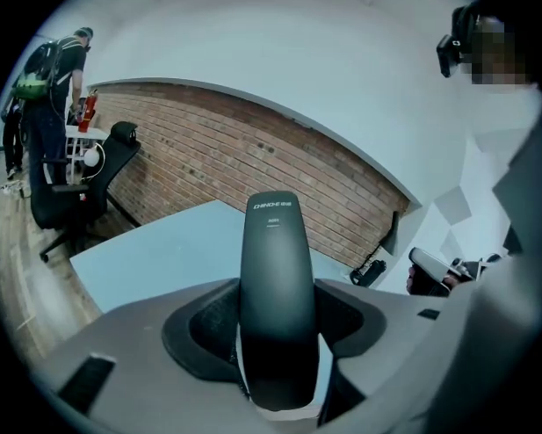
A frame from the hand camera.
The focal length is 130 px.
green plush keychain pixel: Green plush keychain not visible.
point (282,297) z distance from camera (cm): 7.2
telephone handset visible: Yes.
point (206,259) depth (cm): 37.6
